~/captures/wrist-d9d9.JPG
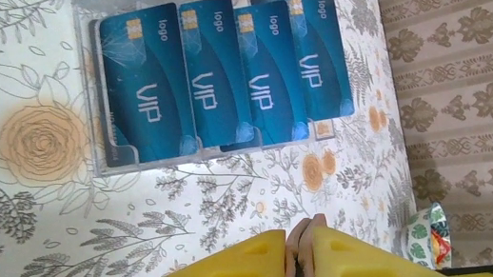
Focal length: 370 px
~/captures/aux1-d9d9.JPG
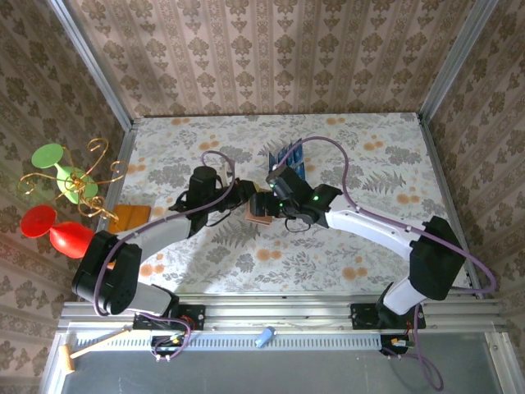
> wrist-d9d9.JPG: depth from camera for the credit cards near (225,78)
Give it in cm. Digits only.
21.3
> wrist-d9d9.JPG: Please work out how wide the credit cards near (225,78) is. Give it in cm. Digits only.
3.1
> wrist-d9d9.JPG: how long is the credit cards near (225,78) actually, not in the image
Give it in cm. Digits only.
8.6
